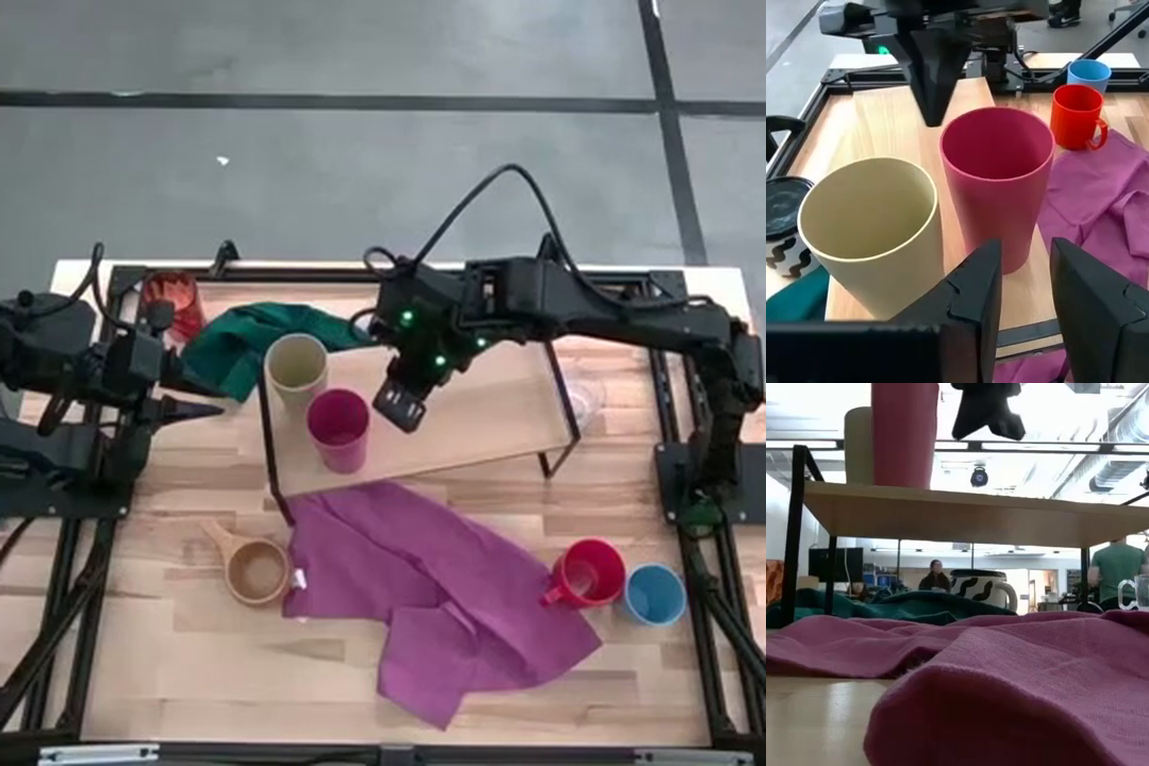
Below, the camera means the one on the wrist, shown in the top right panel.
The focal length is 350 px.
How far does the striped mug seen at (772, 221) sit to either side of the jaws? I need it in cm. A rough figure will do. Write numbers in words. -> twenty-eight centimetres left
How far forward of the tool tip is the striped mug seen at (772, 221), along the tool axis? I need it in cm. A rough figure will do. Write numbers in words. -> twenty-seven centimetres
